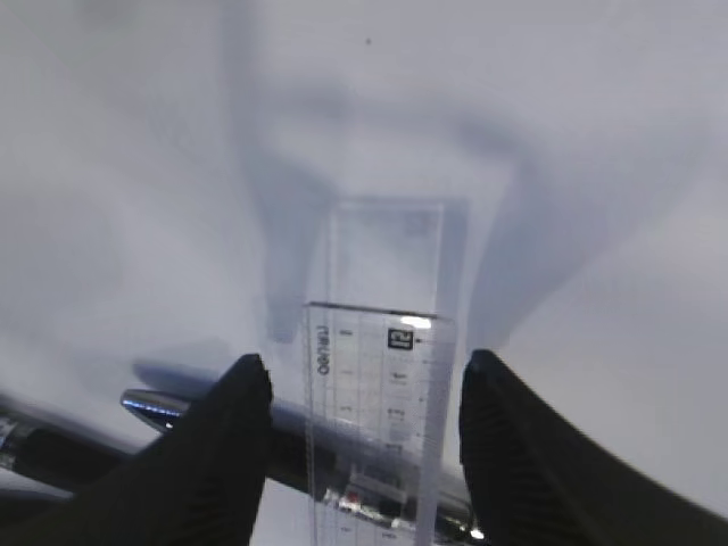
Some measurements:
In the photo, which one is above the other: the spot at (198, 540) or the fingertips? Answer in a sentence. The fingertips appear above the spot at (198, 540) in the photo.
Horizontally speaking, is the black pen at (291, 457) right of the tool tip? no
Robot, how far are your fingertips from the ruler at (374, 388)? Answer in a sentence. The ruler at (374, 388) is located 0.8 centimeters from the end effector's fingertips.
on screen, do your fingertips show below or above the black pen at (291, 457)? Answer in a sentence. The fingertips appear above the black pen at (291, 457) in the shot.
